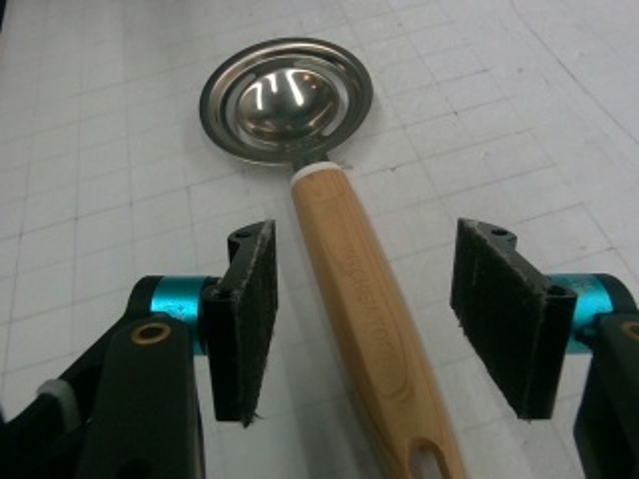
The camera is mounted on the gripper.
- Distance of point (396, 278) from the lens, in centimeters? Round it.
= 15
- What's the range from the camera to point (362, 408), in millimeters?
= 122
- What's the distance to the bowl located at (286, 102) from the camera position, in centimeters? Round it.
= 19
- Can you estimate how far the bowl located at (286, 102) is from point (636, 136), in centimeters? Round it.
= 14
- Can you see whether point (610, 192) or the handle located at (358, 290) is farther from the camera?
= point (610, 192)
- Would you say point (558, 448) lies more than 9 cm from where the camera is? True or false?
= True
